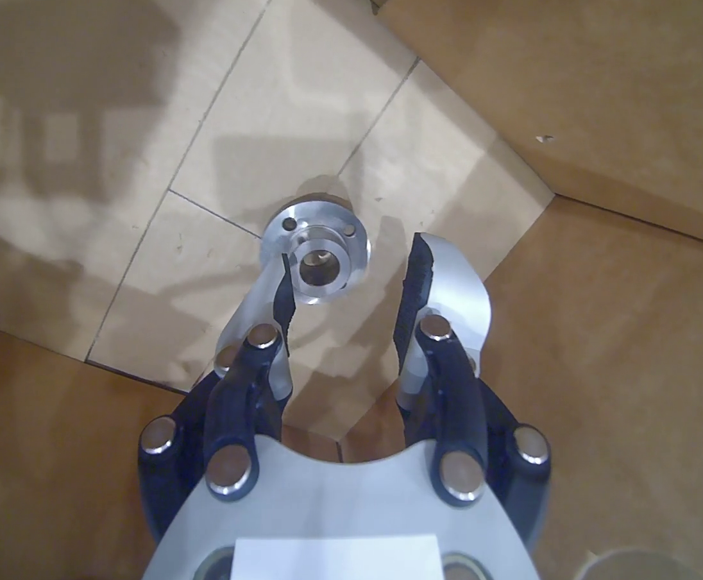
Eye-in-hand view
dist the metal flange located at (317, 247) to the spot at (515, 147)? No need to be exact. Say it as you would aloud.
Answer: One hundred eleven millimetres
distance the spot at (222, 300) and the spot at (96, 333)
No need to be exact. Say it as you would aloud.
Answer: Sixty-six millimetres
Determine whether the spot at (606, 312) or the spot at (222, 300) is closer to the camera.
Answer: The spot at (606, 312)
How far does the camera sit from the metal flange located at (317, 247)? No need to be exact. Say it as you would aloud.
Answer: One hundred forty-one millimetres
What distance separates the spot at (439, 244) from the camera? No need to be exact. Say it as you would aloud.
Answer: One hundred thirteen millimetres
